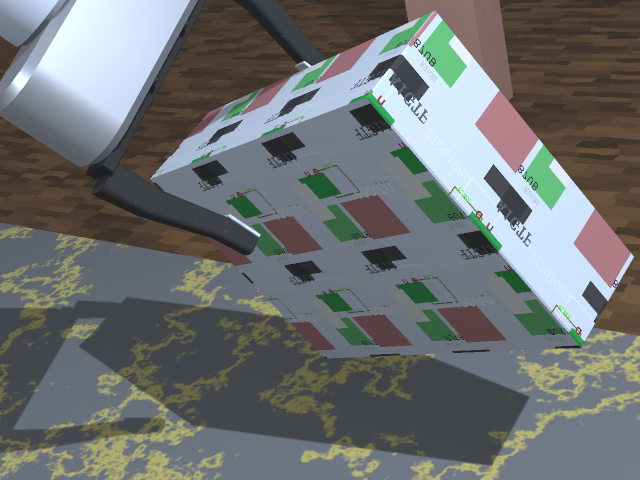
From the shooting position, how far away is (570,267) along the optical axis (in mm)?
541

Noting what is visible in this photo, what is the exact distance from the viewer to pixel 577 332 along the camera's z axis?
1.766ft

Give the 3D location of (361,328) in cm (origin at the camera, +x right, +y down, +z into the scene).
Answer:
(2.4, 5.2, 66.3)

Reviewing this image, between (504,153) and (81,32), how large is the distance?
20.2cm

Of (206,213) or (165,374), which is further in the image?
(165,374)

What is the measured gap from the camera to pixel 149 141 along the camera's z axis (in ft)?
10.442

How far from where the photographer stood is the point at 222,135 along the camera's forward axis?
627 millimetres

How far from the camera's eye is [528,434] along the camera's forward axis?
0.649 metres

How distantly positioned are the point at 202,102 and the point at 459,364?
8.979ft

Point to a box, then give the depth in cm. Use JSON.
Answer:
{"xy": [402, 205], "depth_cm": 53.5}

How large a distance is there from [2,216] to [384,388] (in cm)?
237.4

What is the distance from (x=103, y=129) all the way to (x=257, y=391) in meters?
0.280

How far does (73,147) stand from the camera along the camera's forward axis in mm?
523

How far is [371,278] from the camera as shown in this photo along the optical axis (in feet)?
1.998

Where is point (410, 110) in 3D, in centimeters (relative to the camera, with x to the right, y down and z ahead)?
(4.0, -5.7, 49.8)

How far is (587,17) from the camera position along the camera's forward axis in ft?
10.852

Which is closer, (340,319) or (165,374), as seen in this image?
(340,319)

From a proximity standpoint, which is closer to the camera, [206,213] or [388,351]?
[206,213]
